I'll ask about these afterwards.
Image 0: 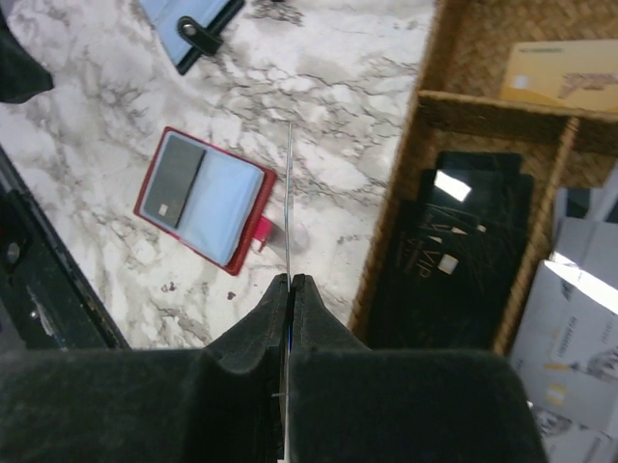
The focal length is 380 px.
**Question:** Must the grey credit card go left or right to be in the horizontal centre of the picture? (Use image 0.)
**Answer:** right

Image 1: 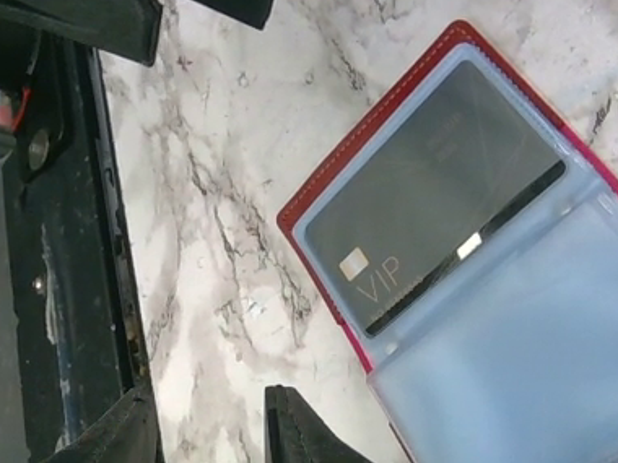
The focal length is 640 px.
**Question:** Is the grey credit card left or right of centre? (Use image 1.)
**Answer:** right

